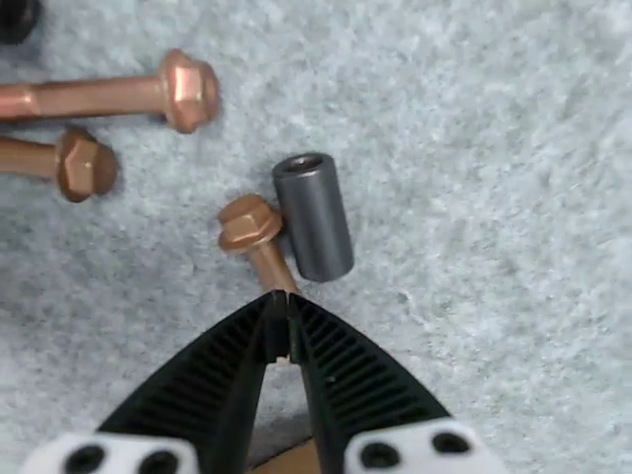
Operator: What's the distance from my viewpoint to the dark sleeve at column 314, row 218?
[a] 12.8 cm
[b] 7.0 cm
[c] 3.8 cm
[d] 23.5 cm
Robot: [a] 12.8 cm
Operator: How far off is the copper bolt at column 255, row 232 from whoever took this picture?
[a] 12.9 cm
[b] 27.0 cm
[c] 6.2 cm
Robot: [a] 12.9 cm
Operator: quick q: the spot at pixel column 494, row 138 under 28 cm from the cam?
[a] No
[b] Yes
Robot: [b] Yes
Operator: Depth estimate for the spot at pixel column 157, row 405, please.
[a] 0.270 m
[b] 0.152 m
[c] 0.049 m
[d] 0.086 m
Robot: [d] 0.086 m
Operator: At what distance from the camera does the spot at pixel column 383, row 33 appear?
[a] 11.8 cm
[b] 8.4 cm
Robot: [a] 11.8 cm
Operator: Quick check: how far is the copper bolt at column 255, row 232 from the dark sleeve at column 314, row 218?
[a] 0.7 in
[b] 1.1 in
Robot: [a] 0.7 in
